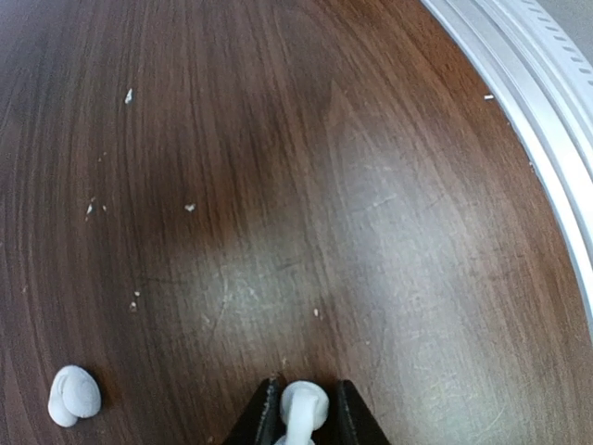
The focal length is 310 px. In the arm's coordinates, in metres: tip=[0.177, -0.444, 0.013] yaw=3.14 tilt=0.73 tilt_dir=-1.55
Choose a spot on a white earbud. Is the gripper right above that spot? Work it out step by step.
White earbud: at (75, 396)
Going straight down, the gripper lands at: (308, 393)
Offset right in the picture ≈ -0.084 m
Offset up in the picture ≈ -0.010 m
Picture right, in the arm's axes = (cos(yaw), sin(yaw)) = (cos(3.14), sin(3.14)) = (-1.000, 0.002)
Picture up, in the arm's axes = (-sin(yaw), cos(yaw)) = (-0.002, -1.000)
Move = offset right × picture right + offset up × picture up = -0.084 × (-1.000, 0.002) + (-0.010) × (-0.002, -1.000) = (0.084, 0.010) m
Target = tip + move = (0.177, -0.444) + (0.084, 0.010) = (0.261, -0.434) m
Distance to move = √(0.084² + 0.010²) = 0.085 m
Lined up (within 0.02 m)? 0.085 ≥ 0.02, so no
